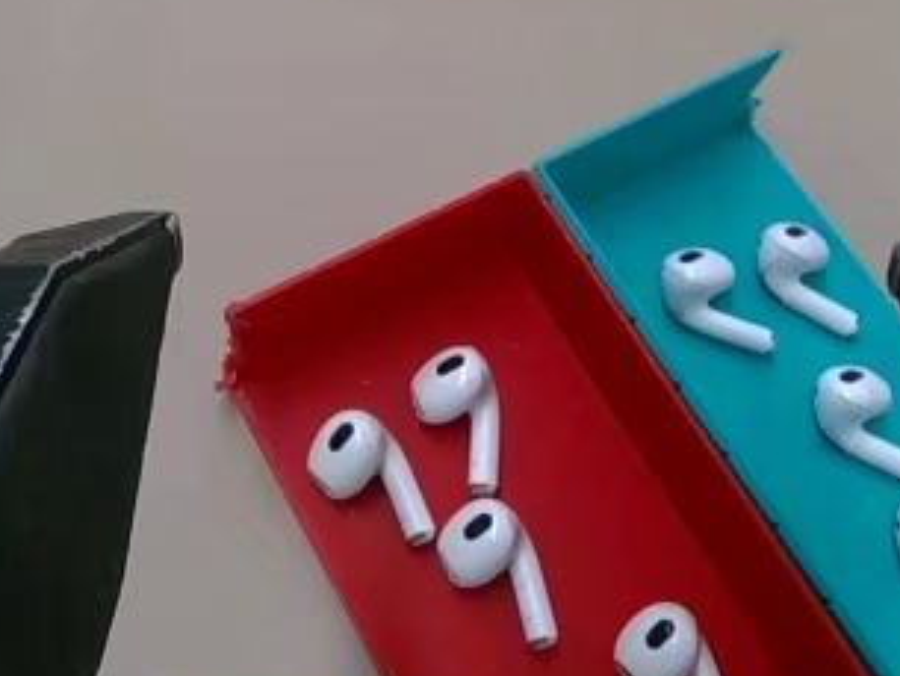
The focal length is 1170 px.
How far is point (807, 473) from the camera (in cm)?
25.5
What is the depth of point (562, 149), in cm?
25.9
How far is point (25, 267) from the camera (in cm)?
7.5
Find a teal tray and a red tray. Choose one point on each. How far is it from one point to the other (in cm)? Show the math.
Teal tray: pixel (686, 175), depth ≈ 28.6 cm
Red tray: pixel (632, 509), depth ≈ 24.3 cm
Gap in the image plane ≈ 7.3 cm
Depth gap = 28.6 − 24.3 = 4.3 cm
Total distance = √(gap in the image plane² + depth gap²) = √(7.3² + 4.3²) = 8.5 cm
